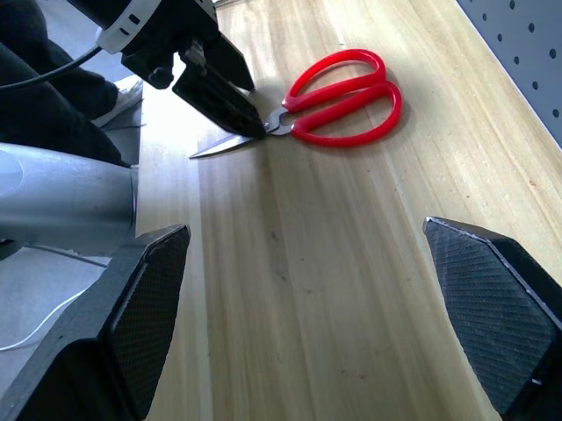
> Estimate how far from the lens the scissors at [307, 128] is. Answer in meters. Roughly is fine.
It's about 0.26m away.
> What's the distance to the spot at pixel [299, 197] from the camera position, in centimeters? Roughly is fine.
Depth: 23cm.
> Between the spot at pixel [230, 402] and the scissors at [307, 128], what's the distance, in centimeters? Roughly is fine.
Straight line: 18cm.
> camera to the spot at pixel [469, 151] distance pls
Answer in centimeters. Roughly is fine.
Its depth is about 22cm.
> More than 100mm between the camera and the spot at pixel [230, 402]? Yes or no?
yes
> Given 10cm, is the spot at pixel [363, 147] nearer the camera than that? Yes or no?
no
